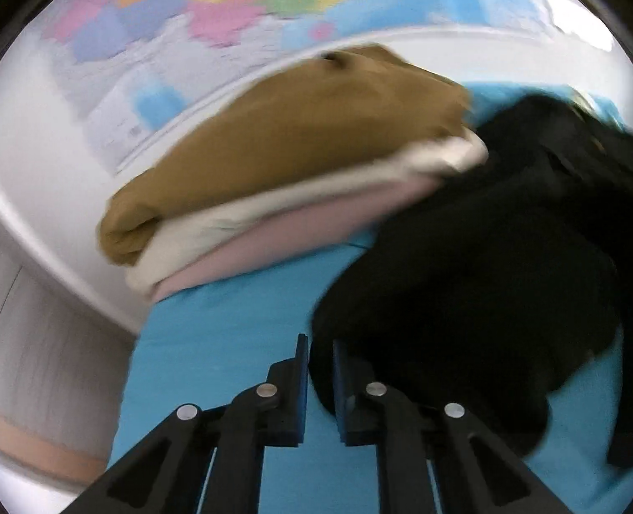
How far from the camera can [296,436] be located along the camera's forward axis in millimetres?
62

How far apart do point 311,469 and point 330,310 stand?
0.095 m

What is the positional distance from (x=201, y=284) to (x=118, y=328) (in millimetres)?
1029

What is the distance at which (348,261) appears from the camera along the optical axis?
0.197m

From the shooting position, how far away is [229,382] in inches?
6.44

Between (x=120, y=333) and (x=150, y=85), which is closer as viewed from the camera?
(x=150, y=85)

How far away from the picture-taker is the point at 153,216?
0.196 meters

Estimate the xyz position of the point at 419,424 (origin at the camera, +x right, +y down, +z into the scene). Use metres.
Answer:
(0.030, 0.047, 0.057)

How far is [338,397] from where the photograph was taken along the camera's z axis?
0.255ft

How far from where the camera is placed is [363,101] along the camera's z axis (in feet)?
0.480

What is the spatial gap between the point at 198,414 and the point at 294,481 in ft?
0.315

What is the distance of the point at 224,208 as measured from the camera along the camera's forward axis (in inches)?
7.34

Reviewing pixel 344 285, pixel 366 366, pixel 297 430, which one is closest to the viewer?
pixel 297 430

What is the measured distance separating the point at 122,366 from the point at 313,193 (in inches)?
46.87

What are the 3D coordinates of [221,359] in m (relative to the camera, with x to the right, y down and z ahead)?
(-0.075, 0.079, 0.179)

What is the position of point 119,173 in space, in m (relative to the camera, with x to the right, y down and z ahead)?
(-0.437, -0.195, 0.427)

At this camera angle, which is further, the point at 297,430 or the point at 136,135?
the point at 136,135

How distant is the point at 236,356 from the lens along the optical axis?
0.176 meters

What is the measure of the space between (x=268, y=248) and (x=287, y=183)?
6.1 cm

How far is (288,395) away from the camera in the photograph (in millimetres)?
77

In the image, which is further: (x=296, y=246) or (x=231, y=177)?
(x=296, y=246)

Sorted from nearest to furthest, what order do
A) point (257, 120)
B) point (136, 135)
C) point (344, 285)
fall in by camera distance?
1. point (344, 285)
2. point (257, 120)
3. point (136, 135)

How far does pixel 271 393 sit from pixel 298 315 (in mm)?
108
